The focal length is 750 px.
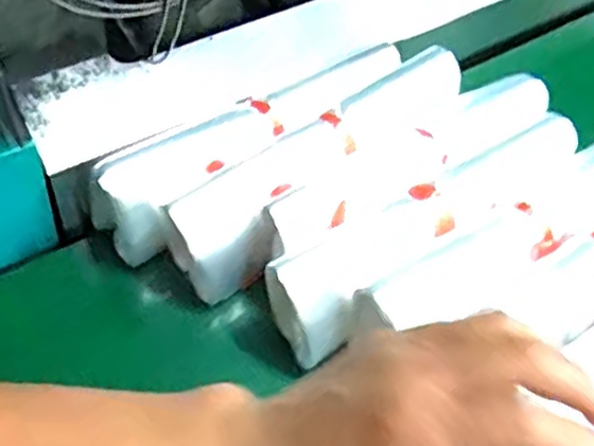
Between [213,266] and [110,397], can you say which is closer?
[110,397]

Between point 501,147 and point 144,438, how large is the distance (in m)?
0.265

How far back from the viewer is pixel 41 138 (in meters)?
0.402

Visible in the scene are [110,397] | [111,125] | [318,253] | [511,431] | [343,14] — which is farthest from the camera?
[343,14]

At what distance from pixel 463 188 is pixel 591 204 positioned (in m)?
0.071

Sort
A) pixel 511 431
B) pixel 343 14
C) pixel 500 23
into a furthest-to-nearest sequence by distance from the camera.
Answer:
1. pixel 500 23
2. pixel 343 14
3. pixel 511 431

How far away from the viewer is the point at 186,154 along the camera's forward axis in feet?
1.344

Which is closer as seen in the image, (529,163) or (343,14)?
(529,163)

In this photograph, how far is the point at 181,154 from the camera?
0.409 meters

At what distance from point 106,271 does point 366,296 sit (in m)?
0.166

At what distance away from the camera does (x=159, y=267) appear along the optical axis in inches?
17.75

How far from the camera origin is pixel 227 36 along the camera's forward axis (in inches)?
17.26

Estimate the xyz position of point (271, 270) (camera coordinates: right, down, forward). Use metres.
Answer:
(-0.013, 0.024, 0.372)

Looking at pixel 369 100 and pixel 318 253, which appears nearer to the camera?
pixel 318 253

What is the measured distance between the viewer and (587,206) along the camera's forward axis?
409 millimetres

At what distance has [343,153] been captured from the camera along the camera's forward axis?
42.1 cm

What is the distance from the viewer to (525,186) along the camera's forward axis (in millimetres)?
414

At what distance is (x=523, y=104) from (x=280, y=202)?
169 mm

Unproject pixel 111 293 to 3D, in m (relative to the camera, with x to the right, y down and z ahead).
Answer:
(-0.112, 0.043, 0.452)

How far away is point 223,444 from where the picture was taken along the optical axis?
0.895ft

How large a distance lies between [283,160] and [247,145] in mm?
23

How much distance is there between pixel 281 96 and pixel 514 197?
5.73 inches

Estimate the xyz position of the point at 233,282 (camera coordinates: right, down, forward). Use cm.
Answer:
(-3.5, 3.3, 41.4)
